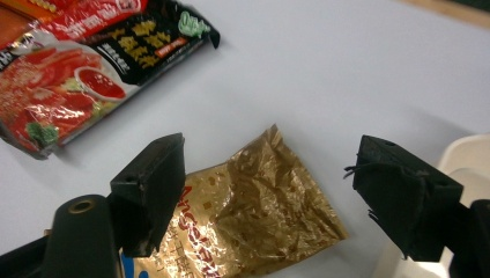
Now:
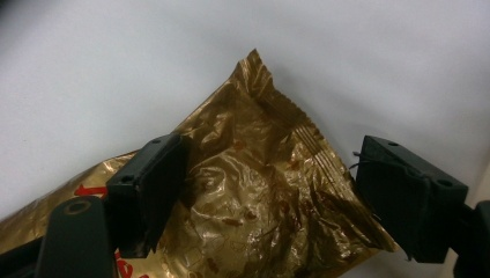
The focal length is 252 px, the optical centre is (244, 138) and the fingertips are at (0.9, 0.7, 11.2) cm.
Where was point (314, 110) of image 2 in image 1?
[307, 161]
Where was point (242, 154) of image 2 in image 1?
[263, 179]
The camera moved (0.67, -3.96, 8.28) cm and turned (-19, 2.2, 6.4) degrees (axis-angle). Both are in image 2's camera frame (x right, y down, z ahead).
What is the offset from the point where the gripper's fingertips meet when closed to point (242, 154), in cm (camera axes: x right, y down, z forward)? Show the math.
Same point in image 1: (263, 179)
Lens distortion: small
Corrected for the turn = (263, 179) rotated by (19, -2.2, -6.4) degrees = (253, 93)
Shift in y = 93 - 154 = -61 px
Pixels from centre = 93 - 138 = -45 px
Depth = (focal length * move down - pixels from centre * move ahead) / shift = (252 * (-3.96) - (-45) * 8.28) / (-61) = (-997.92 - (-372.6)) / (-61) = -625.32 / (-61) = 10.3 cm
Right of the camera = (x - centre x) * depth / focal length = (242 - 244) * 10.3 / 252 = -0.1 cm
Down from the camera = (y - centre y) * depth / focal length = (154 - 138) * 10.3 / 252 = 0.7 cm
From the fingertips = (right, down, depth) - fingertips = (-0.1, 0.7, 10.3) - (0.9, 0.7, 11.2) = (-1.0, 0.0, -0.9) cm
Would the fingertips close on that exact spot? yes
